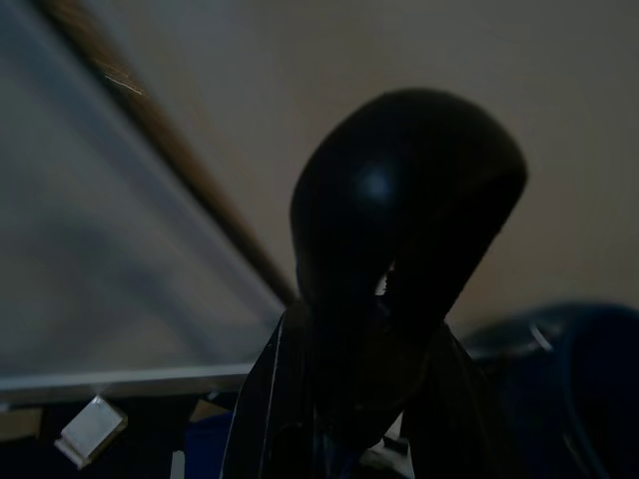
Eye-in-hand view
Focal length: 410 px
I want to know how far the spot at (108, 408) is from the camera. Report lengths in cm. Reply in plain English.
The camera sees the spot at (108, 408) at a depth of 63.4 centimetres.
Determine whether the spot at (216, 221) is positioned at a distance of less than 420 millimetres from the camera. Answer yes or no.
Yes.
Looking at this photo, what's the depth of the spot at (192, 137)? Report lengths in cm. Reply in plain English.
The range from the camera to the spot at (192, 137) is 26.0 centimetres.
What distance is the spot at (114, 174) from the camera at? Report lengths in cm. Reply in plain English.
From where the picture was taken, the spot at (114, 174) is about 28.0 centimetres away.
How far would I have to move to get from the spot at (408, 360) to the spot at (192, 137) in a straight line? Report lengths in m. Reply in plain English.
The estimated distance from the spot at (192, 137) to the spot at (408, 360) is 0.229 metres.
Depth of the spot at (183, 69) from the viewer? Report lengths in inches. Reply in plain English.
Measured from the camera, the spot at (183, 69) is 8.7 inches away.
